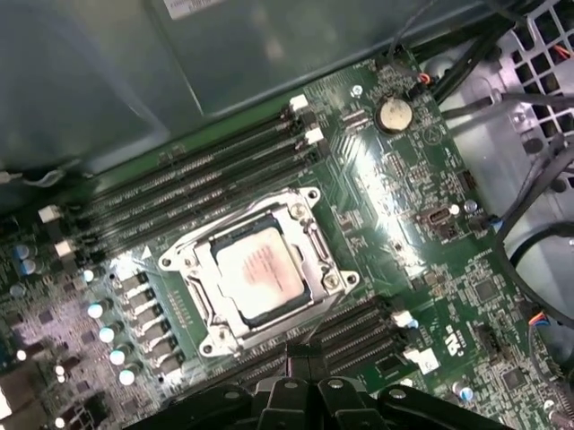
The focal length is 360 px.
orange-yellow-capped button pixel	Orange-yellow-capped button not found
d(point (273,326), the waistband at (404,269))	Not in this picture
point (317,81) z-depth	22 centimetres
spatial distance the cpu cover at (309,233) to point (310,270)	2 centimetres
